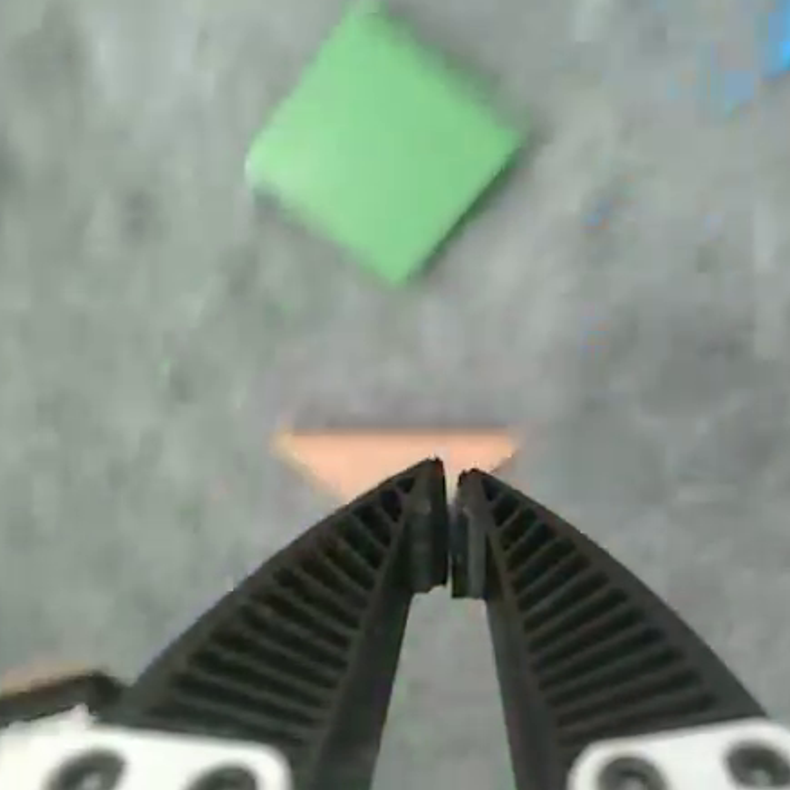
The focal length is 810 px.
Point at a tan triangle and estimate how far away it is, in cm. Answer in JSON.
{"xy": [346, 463], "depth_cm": 16.3}
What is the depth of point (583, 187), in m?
0.153
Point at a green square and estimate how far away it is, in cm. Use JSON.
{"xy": [387, 143], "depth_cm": 13.8}
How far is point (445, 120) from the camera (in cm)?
13.7
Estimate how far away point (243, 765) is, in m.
0.071
